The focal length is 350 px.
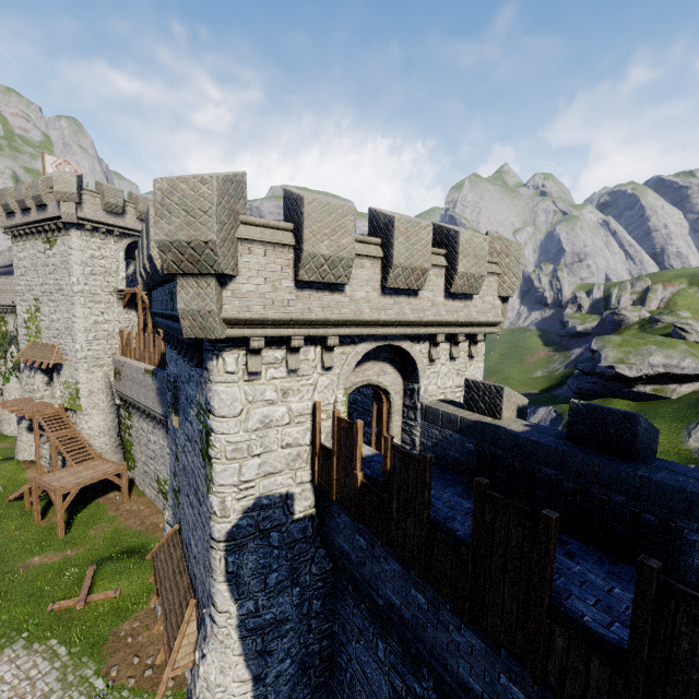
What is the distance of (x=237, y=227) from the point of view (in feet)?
24.1

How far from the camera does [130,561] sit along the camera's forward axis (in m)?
19.8

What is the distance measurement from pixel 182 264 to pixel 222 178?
1844 mm

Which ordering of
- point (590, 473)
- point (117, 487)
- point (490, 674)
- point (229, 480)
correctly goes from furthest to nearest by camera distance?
point (117, 487)
point (229, 480)
point (590, 473)
point (490, 674)

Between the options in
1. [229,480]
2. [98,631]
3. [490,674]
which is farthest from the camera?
[98,631]

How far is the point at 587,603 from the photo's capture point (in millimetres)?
4348

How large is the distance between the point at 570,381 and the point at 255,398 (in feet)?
176

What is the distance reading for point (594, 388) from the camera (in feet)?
148

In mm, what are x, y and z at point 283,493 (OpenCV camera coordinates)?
(-1724, 3747, 9117)

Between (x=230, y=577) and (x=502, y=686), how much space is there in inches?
247

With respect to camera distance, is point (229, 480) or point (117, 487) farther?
point (117, 487)

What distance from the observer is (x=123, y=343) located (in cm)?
2800

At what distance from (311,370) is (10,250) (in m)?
99.6

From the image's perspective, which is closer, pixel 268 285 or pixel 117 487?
pixel 268 285

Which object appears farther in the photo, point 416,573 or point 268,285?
point 268,285

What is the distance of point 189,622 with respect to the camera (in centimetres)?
1032

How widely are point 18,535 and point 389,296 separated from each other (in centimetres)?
2808

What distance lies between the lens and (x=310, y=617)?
394 inches

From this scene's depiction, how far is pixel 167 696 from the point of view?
43.2 feet

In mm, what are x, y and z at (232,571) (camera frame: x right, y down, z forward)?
(-2882, 5455, 8578)

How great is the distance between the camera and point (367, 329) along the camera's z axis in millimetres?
9578

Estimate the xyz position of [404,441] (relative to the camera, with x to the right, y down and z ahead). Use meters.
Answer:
(1.90, 3.18, 12.05)

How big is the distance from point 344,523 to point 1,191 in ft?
122
